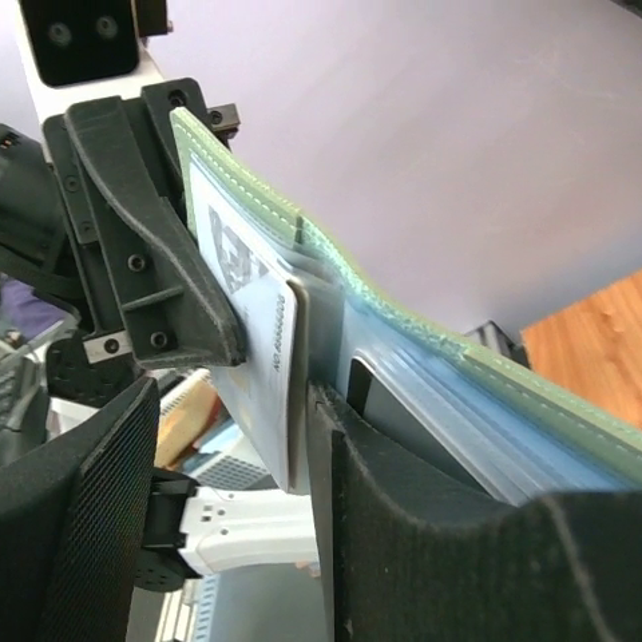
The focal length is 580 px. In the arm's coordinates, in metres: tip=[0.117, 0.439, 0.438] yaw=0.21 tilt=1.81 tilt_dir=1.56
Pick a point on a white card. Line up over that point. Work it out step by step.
White card: at (272, 352)
Spot straight below the gripper: (274, 427)
Offset right in the image: about 0.016 m
Offset up in the image: about 0.001 m
Image right, in the arm's axes = (cos(yaw), sin(yaw)) = (cos(0.21), sin(0.21)) = (0.978, 0.208)
Image up, in the arm's axes = (-sin(yaw), cos(yaw)) = (-0.208, 0.978)
Move = offset right * image right + offset up * image up = 0.016 * (0.978, 0.208) + 0.001 * (-0.208, 0.978) = (0.015, 0.004) m
Target = tip + move = (0.117, 0.439) + (0.015, 0.004) = (0.132, 0.443) m
Distance to move = sqrt(0.015^2 + 0.004^2) = 0.016 m
Lined up before moving (within 0.02 m)? 0.016 < 0.02, so yes
